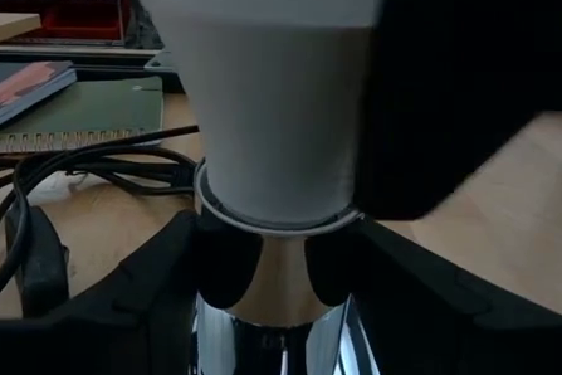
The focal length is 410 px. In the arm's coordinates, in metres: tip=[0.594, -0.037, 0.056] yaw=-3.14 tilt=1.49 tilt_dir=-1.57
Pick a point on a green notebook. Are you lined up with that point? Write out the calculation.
Green notebook: pixel (102, 111)
Spot straight below the gripper: (259, 373)
Offset right in the picture ≈ -0.107 m
Offset up in the picture ≈ 0.189 m
Picture right, in the arm's axes = (cos(yaw), sin(yaw)) = (cos(-3.14), sin(-3.14)) = (-1.000, -0.002)
Picture up, in the arm's axes = (-sin(yaw), cos(yaw)) = (0.002, -1.000)
Move = offset right × picture right + offset up × picture up = -0.107 × (-1.000, -0.002) + 0.189 × (0.002, -1.000) = (0.107, -0.189) m
Goal = tip + move = (0.594, -0.037) + (0.107, -0.189) = (0.701, -0.226) m
Distance to move = √(0.107² + (-0.189)²) = 0.217 m
Lined up (within 0.02 m)? 0.217 ≥ 0.02, so no
